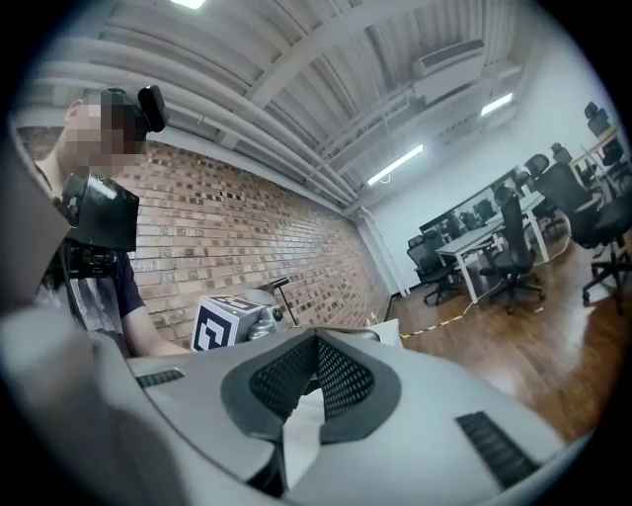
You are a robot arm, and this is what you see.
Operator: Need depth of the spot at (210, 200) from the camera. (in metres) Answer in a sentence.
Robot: I'd estimate 0.85 m.
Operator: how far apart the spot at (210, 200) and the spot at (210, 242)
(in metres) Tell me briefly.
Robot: About 0.33 m, straight-line.
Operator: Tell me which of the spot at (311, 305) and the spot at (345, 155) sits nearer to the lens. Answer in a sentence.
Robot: That's the spot at (311, 305).
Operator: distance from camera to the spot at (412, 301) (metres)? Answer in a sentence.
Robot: It's about 2.62 m away.
